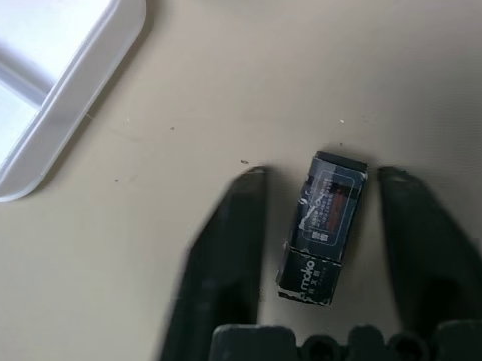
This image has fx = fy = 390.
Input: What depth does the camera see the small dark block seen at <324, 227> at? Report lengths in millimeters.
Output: Maybe 110mm.
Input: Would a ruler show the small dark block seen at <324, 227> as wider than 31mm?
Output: No.
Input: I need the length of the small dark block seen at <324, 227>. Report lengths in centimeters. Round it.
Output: Looks like 4cm.
